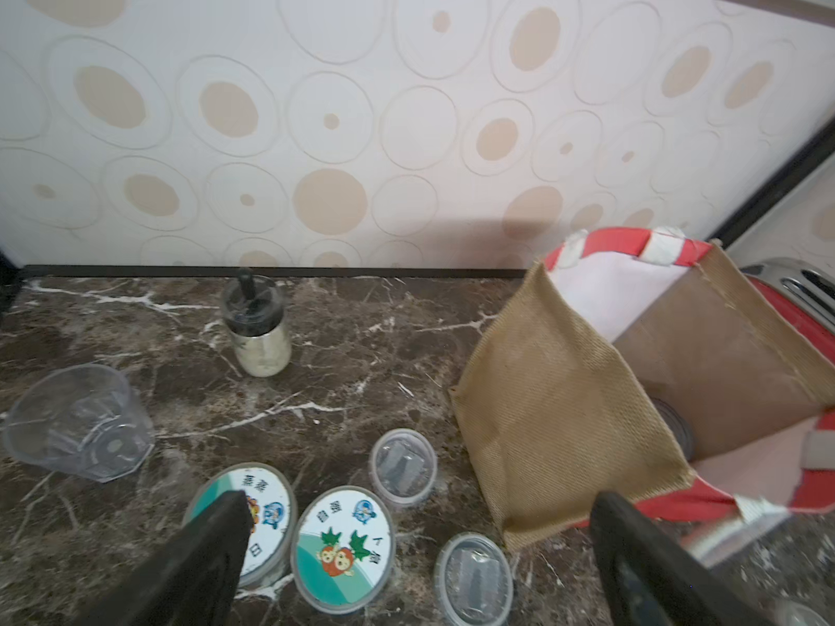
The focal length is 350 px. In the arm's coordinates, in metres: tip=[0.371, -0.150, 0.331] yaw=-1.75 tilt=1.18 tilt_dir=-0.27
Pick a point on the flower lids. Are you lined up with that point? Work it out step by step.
Flower lids: at (344, 548)
Going straight down, the gripper lands at: (358, 586)
Error right in the image ~ -0.014 m
Error up in the image ~ 0.023 m
Image right, in the arm's axes = (cos(yaw), sin(yaw)) = (cos(-1.75), sin(-1.75)) = (-0.178, -0.984)
Image up, in the arm's axes = (-sin(yaw), cos(yaw)) = (0.984, -0.178)
Move = error right * image right + error up * image up = -0.014 * (-0.178, -0.984) + 0.023 * (0.984, -0.178) = (0.025, 0.010) m
Goal = tip + move = (0.371, -0.150) + (0.025, 0.010) = (0.396, -0.140) m
Length of the move = sqrt(0.025**2 + 0.010**2) = 0.027 m
Lined up (within 0.02 m)? 0.027 >= 0.02, so no
